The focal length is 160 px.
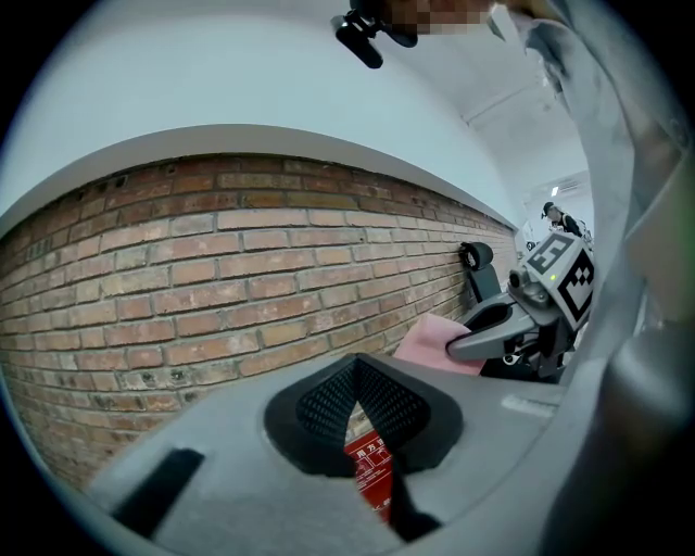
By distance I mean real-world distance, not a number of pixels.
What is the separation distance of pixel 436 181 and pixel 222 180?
792 millimetres

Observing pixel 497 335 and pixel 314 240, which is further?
pixel 314 240

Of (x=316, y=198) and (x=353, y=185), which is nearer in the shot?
(x=316, y=198)

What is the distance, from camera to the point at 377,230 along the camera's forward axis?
1.829 ft

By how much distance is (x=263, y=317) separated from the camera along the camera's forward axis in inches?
14.13

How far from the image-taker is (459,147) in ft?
2.776

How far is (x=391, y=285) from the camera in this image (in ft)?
1.838

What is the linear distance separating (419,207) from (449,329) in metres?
0.686

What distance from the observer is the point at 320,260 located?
0.447m

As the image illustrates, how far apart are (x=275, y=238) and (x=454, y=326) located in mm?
416

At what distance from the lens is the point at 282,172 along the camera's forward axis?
1.354ft

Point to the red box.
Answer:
(371,464)

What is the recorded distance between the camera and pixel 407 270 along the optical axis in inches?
23.97

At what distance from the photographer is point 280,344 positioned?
14.70 inches

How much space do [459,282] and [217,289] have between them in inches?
40.89

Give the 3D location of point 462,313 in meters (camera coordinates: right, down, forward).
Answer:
(0.622, 0.204, 0.797)

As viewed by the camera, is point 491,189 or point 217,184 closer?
point 217,184

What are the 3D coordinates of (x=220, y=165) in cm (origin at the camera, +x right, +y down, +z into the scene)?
(-35.1, -30.3, 32.6)
